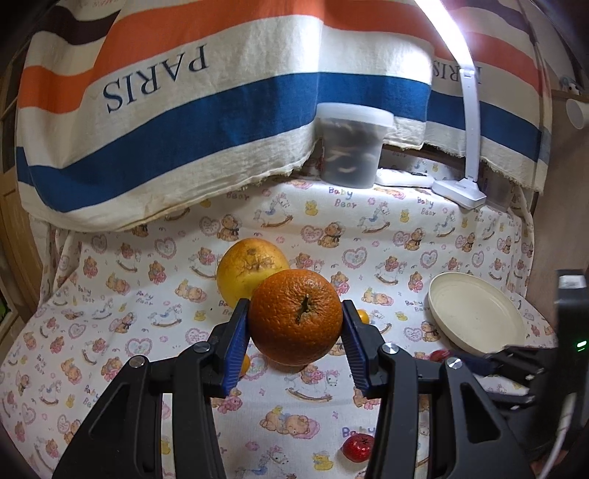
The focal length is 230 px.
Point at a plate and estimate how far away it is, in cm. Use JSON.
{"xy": [473, 313], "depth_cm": 26.0}
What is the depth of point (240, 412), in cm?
15.5
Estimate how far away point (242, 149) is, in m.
0.210
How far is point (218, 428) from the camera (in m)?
0.136
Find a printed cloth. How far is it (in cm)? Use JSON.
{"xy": [152, 108], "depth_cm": 16.9}
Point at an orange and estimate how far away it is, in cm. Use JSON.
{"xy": [295, 316], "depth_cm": 9.4}
